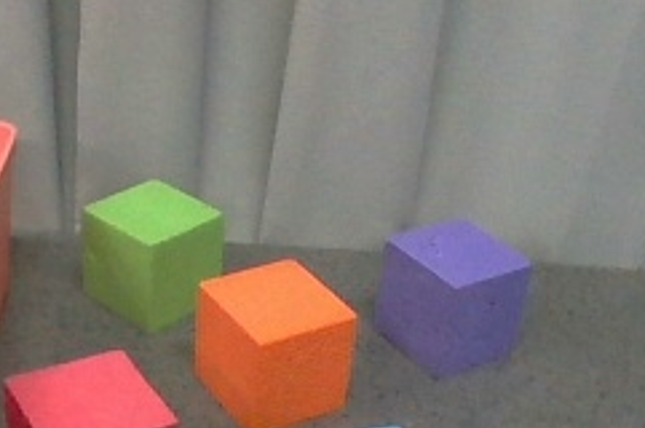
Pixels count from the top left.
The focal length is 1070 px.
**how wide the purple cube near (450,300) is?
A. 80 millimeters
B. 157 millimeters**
A

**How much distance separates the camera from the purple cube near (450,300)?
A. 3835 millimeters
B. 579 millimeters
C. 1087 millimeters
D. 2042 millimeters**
B

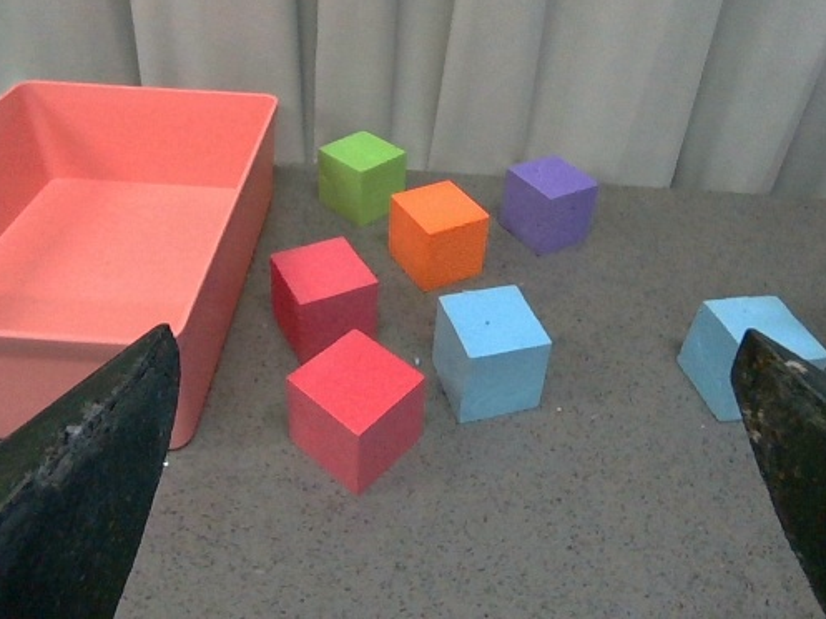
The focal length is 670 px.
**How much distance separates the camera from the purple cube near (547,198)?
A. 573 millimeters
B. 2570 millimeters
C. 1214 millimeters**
A

